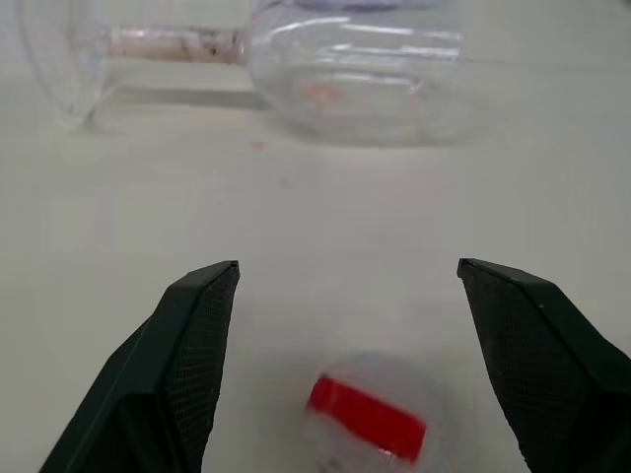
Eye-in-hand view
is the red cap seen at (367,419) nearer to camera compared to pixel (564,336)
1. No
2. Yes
1
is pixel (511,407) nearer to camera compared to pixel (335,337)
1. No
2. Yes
2
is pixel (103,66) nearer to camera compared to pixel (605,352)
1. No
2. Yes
1
